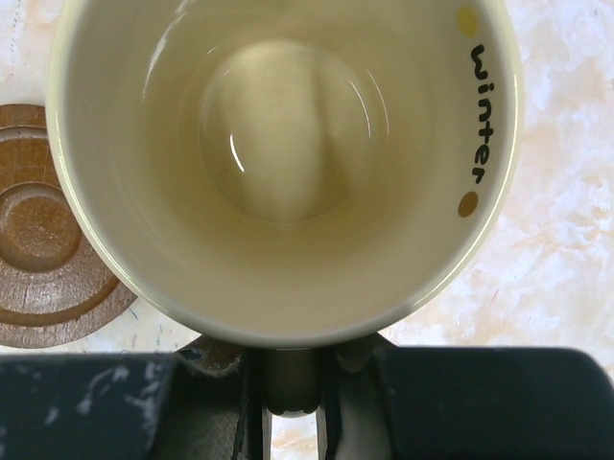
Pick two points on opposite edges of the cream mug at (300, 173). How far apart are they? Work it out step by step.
True size ~ 8.8 cm
Opposite edges: (59, 173), (510, 173)
Apparent size = 510 - 59 = 451 px
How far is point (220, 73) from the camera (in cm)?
13.5
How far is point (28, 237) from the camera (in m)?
0.170
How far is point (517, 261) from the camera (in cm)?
20.1
